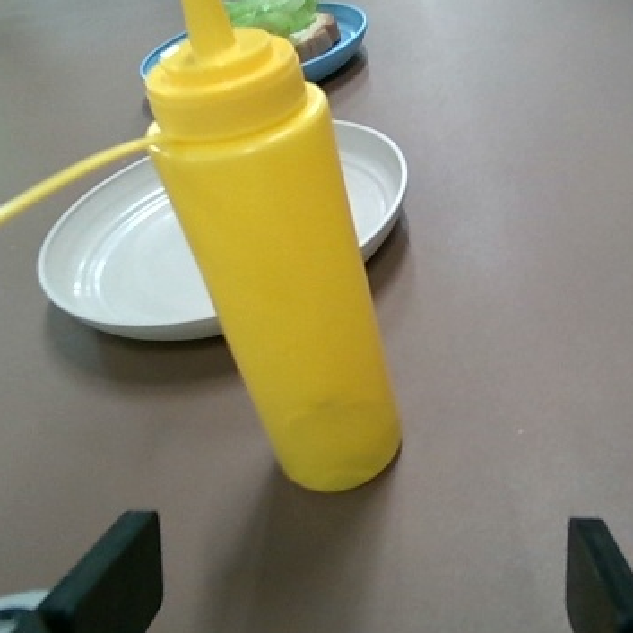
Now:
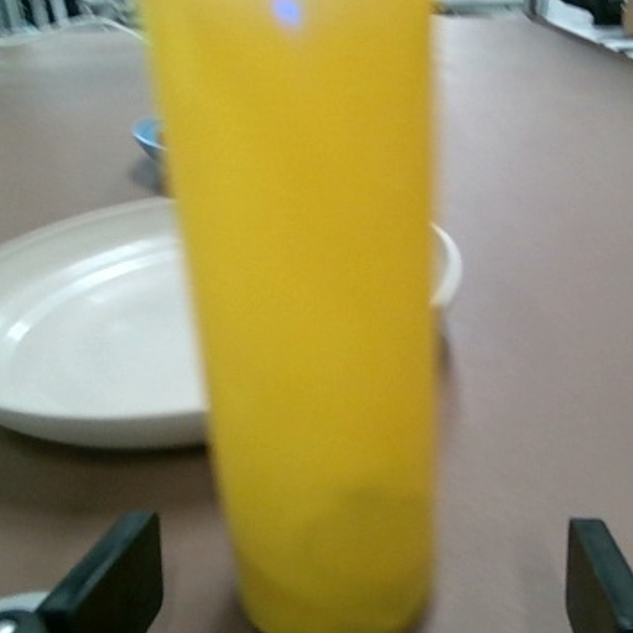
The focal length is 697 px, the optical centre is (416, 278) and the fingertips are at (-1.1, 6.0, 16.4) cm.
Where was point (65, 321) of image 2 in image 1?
[131, 253]
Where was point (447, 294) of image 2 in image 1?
[400, 198]
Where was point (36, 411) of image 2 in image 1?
[133, 323]
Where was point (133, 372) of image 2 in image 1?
[189, 285]
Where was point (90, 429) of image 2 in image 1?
[173, 329]
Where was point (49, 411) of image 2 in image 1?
[141, 321]
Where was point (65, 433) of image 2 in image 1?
[156, 334]
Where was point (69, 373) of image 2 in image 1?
[146, 291]
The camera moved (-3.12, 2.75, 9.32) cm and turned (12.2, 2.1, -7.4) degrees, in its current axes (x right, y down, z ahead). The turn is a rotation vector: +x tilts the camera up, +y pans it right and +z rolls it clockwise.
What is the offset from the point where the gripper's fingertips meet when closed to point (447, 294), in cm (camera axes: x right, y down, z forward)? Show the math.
Match in image 1: (400, 198)
Lens distortion: small
Corrected for the turn = (400, 198) rotated by (-12.2, -2.1, 7.4) degrees = (375, 344)
Shift in x = 375 - 447 = -72 px
Pixels from centre = 375 - 416 = -41 px
Depth = (focal length * move right - pixels from centre * move ahead) / shift = (697 * (-3.12) - (-41) * 9.32) / (-72) = (-2174.64 - (-382.12)) / (-72) = -1792.52 / (-72) = 24.9 cm
Right of the camera = (x - centre x) * depth / focal length = (447 - 416) * 24.9 / 697 = 1.1 cm
Down from the camera = (y - centre y) * depth / focal length = (294 - 278) * 24.9 / 697 = 0.6 cm
From the fingertips = (right, down, depth) - fingertips = (1.1, 0.6, 24.9) - (-1.1, 6.0, 16.4) = (2.2, -5.4, 8.5) cm
Is that point where the fingertips would close? no
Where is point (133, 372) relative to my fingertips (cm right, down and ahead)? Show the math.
Match in image 1: (189, 285)
Lens distortion: small
Corrected for the turn = (189, 285) rotated by (-12.2, -2.1, 7.4) degrees = (147, 404)
Shift in y = 404 - 372 = 32 px
Pixels from centre = 404 - 278 = 126 px
Depth = (focal length * move down - pixels from centre * move ahead) / shift = (697 * 2.75 - 126 * 9.32) / 32 = (1916.75 - 1174.32) / 32 = 742.43 / 32 = 23.2 cm
Right of the camera = (x - centre x) * depth / focal length = (133 - 416) * 23.2 / 697 = -9.4 cm
Down from the camera = (y - centre y) * depth / focal length = (372 - 278) * 23.2 / 697 = 3.1 cm
From the fingertips = (right, down, depth) - fingertips = (-9.4, 3.1, 23.2) - (-1.1, 6.0, 16.4) = (-8.3, -2.9, 6.8) cm
Is that point where the fingertips would close? no
